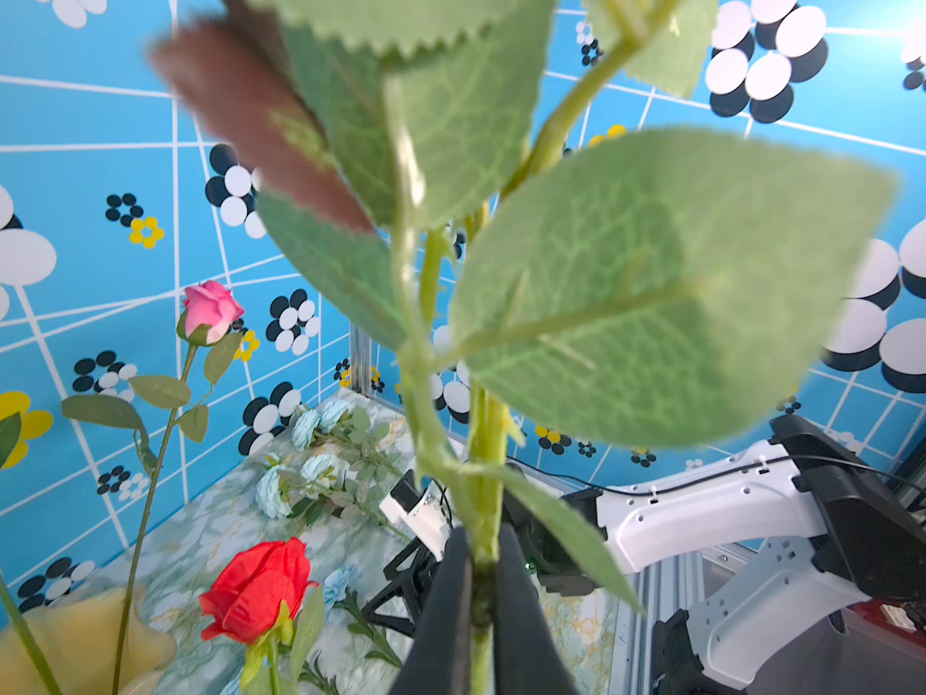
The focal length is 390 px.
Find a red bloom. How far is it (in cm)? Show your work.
Location: (265, 577)
Endpoints: (233, 559), (274, 624)
Size in pixels = √((274 - 233)² + (624 - 559)²) = 77 px
Actual size ≈ 5.1 cm
Distance = focal length · actual size / size in pixels = 390 · 5.1 / 77 = 25.8 cm
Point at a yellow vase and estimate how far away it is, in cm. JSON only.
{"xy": [76, 628], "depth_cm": 33.5}
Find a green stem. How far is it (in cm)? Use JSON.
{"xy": [18, 621], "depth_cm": 31.5}
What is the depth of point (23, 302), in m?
0.409
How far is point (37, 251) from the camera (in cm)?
40.6
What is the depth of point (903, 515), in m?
0.293
